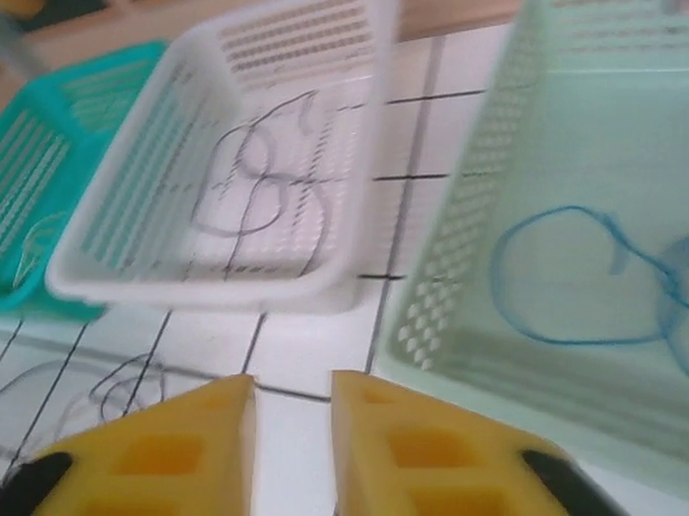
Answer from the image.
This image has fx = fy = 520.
The white basket near (224, 203) sits 43.9 cm from the gripper's fingertips.
For the fingers to line up with the pale green basket near (588, 122), the hand should shift 23.7 cm to the right.
Measured along the approach axis, the fingertips are short of the pale green basket near (588, 122) by 32.2 cm.
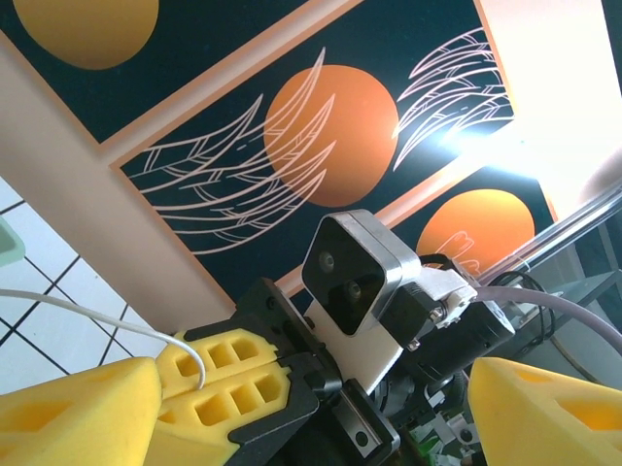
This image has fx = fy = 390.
The teal basket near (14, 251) sits 33.6 cm from the gripper's fingertips.
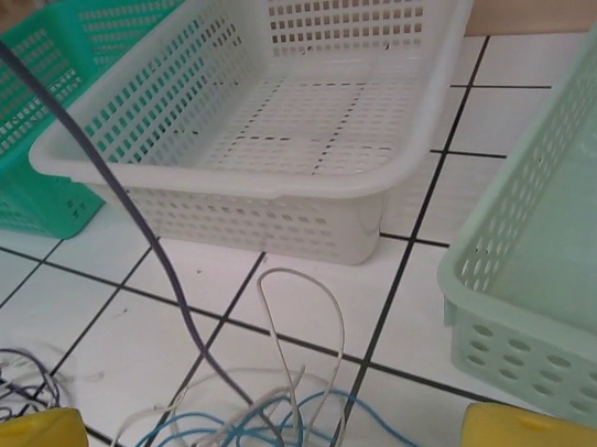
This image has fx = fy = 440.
The teal basket near (529, 269) sits 23.3 cm from the gripper's fingertips.
